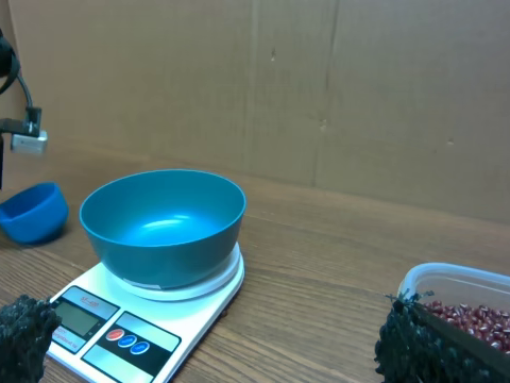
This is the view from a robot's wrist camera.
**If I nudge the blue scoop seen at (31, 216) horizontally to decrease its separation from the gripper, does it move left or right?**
Right

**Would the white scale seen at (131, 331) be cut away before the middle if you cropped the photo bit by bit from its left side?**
Yes

